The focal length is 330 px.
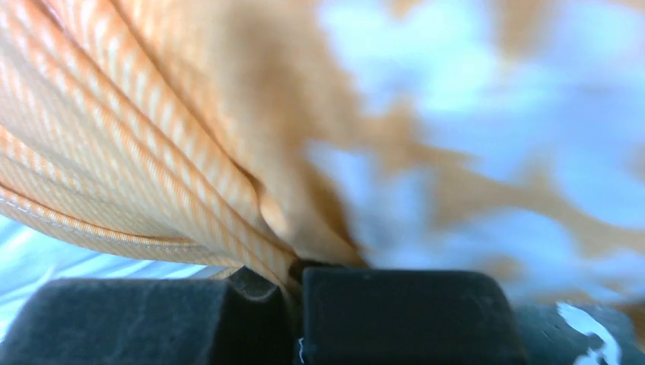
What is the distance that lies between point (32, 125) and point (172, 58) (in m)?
0.044

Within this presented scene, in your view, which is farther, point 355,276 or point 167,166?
point 167,166

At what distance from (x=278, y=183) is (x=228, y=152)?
0.016 meters

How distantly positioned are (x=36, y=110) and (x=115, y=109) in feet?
0.081

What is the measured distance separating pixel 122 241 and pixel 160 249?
0.048ft

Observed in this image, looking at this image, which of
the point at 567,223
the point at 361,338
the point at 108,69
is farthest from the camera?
the point at 567,223

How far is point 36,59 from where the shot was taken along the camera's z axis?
81mm

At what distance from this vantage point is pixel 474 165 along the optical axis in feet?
0.330

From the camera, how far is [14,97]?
8.7cm

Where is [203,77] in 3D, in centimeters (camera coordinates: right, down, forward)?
(-3.1, -2.8, 8.5)

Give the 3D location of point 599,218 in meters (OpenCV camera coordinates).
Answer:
(0.087, 0.010, 0.103)

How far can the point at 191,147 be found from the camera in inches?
3.26

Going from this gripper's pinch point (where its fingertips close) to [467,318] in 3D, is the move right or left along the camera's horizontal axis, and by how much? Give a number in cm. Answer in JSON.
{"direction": "right", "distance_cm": 2.1}

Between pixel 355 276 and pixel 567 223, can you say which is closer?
pixel 355 276

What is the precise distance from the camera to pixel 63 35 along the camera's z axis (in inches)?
3.27

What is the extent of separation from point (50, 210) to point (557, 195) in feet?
0.544

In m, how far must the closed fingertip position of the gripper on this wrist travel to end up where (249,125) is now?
0.072

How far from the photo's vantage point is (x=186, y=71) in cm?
8.5

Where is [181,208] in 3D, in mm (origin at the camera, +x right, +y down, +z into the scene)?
(-36, 6, 83)

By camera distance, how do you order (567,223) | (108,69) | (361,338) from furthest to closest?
(567,223) > (108,69) > (361,338)

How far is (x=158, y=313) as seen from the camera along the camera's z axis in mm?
31

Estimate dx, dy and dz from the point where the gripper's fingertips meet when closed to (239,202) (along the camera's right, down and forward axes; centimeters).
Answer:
(-1.3, -1.3, -6.6)

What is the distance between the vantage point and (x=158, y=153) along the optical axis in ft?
0.273

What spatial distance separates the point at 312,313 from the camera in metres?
0.031

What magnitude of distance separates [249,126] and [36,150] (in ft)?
0.215
